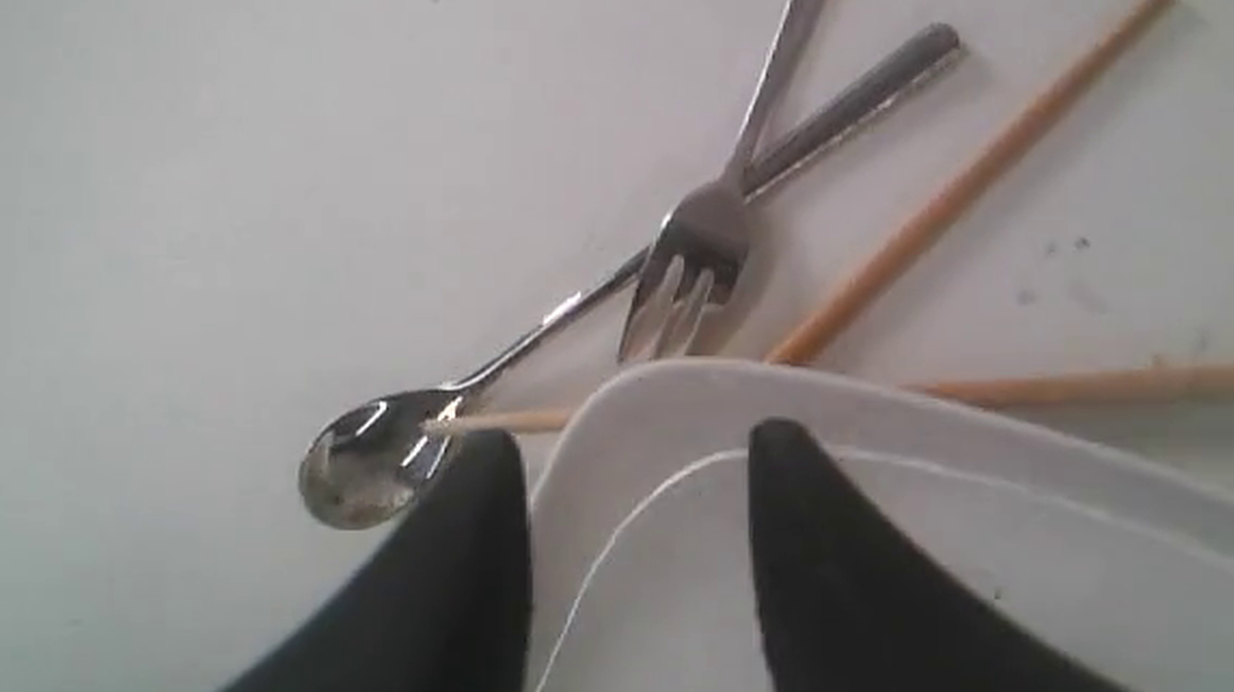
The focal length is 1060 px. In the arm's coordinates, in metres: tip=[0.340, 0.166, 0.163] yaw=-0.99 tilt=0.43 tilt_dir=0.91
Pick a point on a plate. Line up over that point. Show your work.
Plate: pixel (1047, 520)
Going straight down, the gripper lands at: (684, 432)
Gap right in the image ≈ 0.088 m
Gap up in the image ≈ -0.019 m
Image right, in the arm's axes = (cos(yaw), sin(yaw)) = (cos(-0.99), sin(-0.99)) = (0.549, -0.836)
Image up, in the arm's axes = (-sin(yaw), cos(yaw)) = (0.836, 0.549)
Move = gap right · image right + gap up · image up = 0.088 · (0.549, -0.836) + (-0.019) · (0.836, 0.549) = (0.032, -0.084) m
Target = tip + move = (0.340, 0.166) + (0.032, -0.084) = (0.372, 0.082) m
Length of the move = √(0.032² + (-0.084)²) = 0.090 m
Already lined up (within 0.02 m)? 0.090 ≥ 0.02, so no
